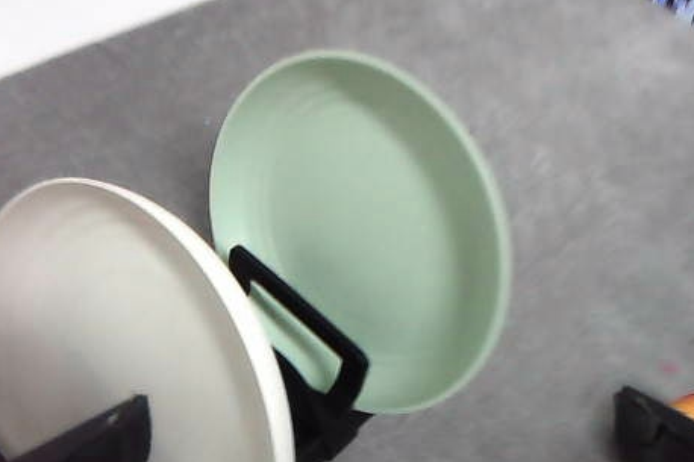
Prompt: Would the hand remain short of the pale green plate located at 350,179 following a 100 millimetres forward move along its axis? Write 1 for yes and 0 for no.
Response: 1

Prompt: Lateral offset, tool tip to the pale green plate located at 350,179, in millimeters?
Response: Left by 18 millimetres

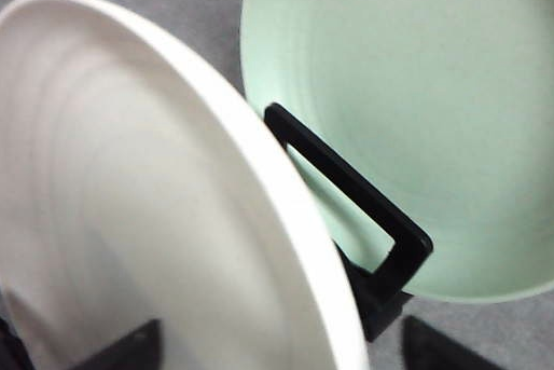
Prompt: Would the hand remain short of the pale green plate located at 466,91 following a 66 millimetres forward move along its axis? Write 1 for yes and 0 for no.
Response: 1

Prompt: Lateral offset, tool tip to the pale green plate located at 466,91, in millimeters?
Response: Right by 80 millimetres

